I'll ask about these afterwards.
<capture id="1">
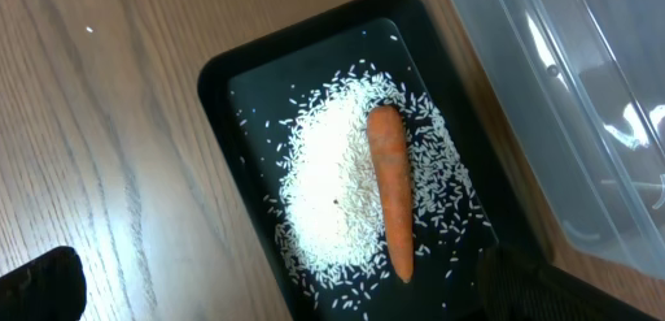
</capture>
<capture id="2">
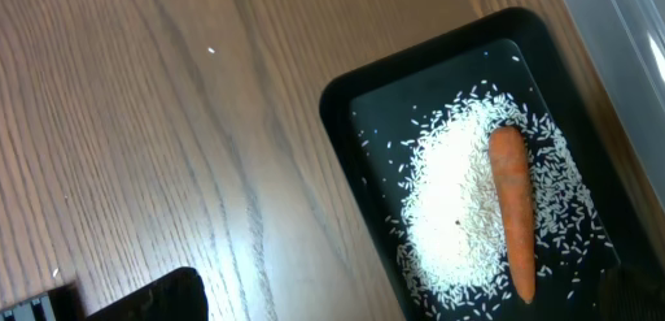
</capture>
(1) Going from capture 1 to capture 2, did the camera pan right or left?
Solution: left
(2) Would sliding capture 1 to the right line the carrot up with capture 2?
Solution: yes
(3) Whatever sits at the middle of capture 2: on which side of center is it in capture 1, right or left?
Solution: left
